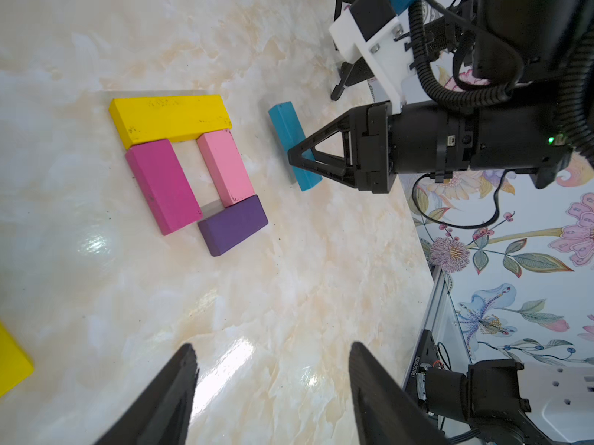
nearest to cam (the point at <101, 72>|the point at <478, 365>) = the point at <101, 72>
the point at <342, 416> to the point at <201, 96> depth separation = 89 mm
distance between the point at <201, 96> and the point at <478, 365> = 492 mm
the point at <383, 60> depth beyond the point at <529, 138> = 28 mm
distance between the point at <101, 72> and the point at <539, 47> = 271 mm
